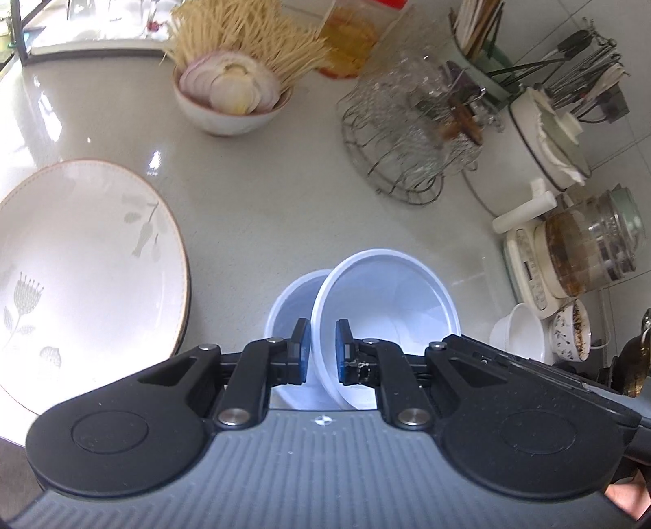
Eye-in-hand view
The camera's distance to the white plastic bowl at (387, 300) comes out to 22.0 centimetres.
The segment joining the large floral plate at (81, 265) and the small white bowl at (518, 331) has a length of 52.8 centimetres.
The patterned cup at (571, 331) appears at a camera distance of 38.7 centimetres.
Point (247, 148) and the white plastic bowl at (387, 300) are 20.9 centimetres apart.
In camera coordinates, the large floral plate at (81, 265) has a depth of 18.6 centimetres.
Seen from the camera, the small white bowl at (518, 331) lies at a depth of 37.8 centimetres.
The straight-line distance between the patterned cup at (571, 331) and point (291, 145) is 53.1 centimetres.
